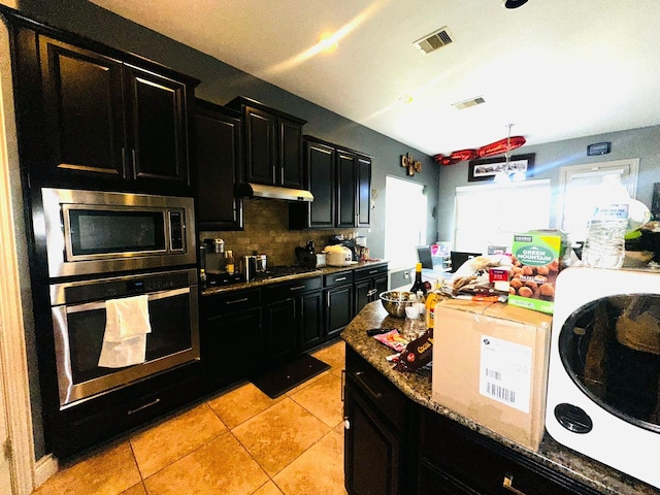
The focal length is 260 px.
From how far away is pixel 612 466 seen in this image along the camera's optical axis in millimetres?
562

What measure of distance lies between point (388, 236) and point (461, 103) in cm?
231

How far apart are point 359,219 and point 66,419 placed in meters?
3.27

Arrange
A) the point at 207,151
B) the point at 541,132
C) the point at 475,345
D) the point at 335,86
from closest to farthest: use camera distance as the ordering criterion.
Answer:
1. the point at 475,345
2. the point at 207,151
3. the point at 335,86
4. the point at 541,132

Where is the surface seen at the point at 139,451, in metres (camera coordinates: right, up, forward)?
(-1.23, -1.31, 1.66)

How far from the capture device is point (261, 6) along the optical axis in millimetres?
1825

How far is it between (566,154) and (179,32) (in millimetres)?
5856

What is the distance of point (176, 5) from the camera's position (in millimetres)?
1821

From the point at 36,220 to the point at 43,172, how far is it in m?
0.26

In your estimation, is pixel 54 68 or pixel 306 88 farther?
pixel 306 88

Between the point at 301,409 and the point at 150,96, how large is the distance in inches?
99.3

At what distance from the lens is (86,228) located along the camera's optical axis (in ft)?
5.07

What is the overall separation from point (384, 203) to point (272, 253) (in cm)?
233

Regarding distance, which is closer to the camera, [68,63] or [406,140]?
[68,63]

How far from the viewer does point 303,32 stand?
2.07 m

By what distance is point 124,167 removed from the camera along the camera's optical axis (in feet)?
5.34

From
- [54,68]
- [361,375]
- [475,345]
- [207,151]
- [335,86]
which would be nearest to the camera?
[475,345]

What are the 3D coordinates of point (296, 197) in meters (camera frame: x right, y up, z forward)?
(-0.35, 0.52, 2.68)

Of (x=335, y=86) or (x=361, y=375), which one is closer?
(x=361, y=375)

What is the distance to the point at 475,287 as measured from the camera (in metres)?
0.92

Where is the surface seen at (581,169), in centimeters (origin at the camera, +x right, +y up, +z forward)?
(426, 132, 437)

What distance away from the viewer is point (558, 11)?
1834 mm

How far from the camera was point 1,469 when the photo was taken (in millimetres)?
1338
